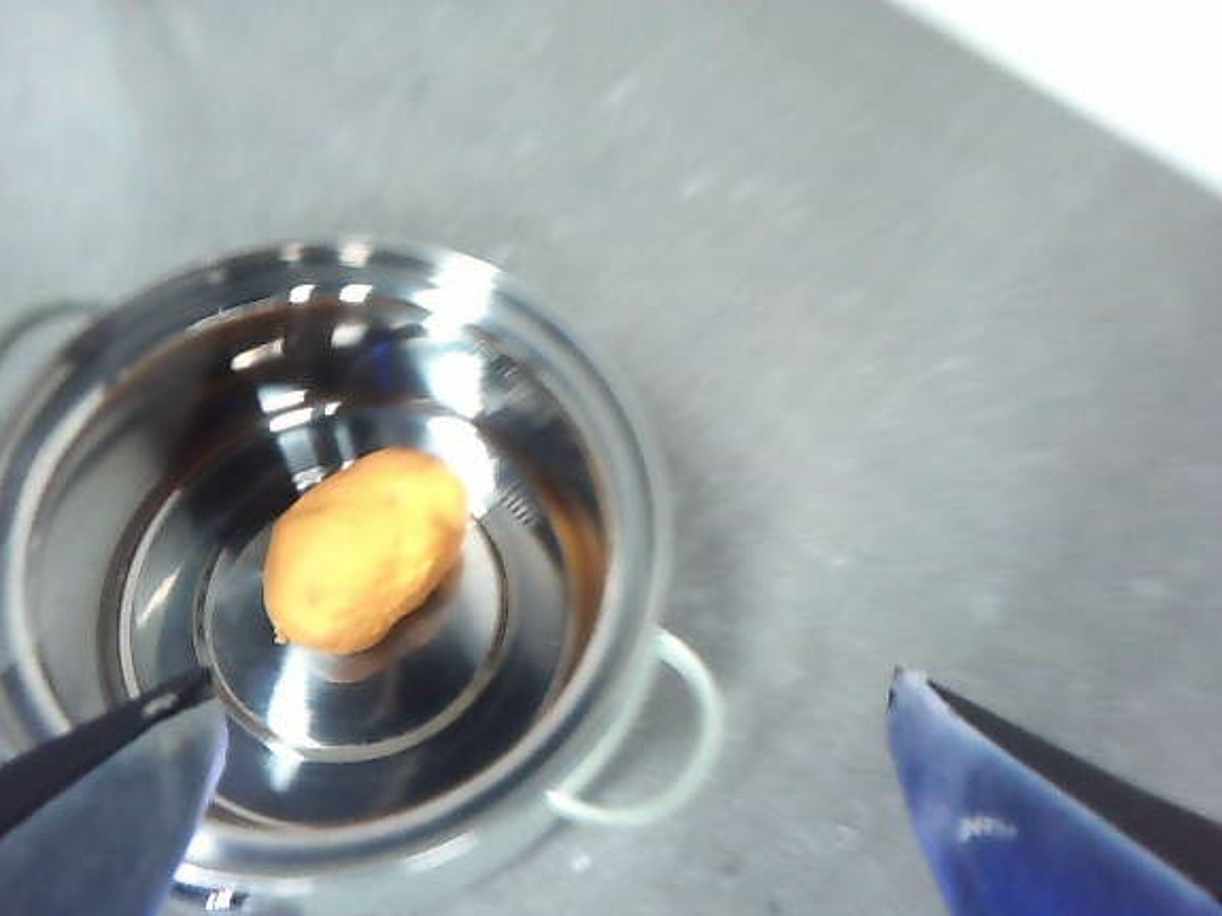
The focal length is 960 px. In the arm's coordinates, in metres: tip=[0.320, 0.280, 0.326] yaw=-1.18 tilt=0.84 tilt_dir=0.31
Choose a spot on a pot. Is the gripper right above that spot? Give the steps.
Pot: at (628, 513)
Spot straight below the gripper: (477, 892)
Error right in the image ≈ 0.043 m
Error up in the image ≈ 0.117 m
Image right, in the arm's axes = (cos(yaw), sin(yaw)) = (cos(-1.18), sin(-1.18)) = (0.381, -0.925)
Image up, in the arm's axes = (-sin(yaw), cos(yaw)) = (0.925, 0.381)
Move = error right × image right + error up × image up = 0.043 × (0.381, -0.925) + 0.117 × (0.925, 0.381) = (0.125, 0.005) m
Target = tip + move = (0.320, 0.280) + (0.125, 0.005) = (0.445, 0.285) m
Distance to move = √(0.125² + 0.005²) = 0.125 m
Lined up (within 0.02 m)? 0.125 ≥ 0.02, so no
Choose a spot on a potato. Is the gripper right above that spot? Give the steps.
Potato: at (366, 549)
Spot straight below the gripper: (477, 892)
Error right in the image ≈ -0.052 m
Error up in the image ≈ 0.111 m
Image right, in the arm's axes = (cos(yaw), sin(yaw)) = (cos(-1.18), sin(-1.18)) = (0.381, -0.925)
Image up, in the arm's axes = (-sin(yaw), cos(yaw)) = (0.925, 0.381)
Move = error right × image right + error up × image up = -0.052 × (0.381, -0.925) + 0.111 × (0.925, 0.381) = (0.083, 0.090) m
Target = tip + move = (0.320, 0.280) + (0.083, 0.090) = (0.403, 0.370) m
Distance to move = √(0.083² + 0.090²) = 0.122 m
Lined up (within 0.02 m)? 0.122 ≥ 0.02, so no
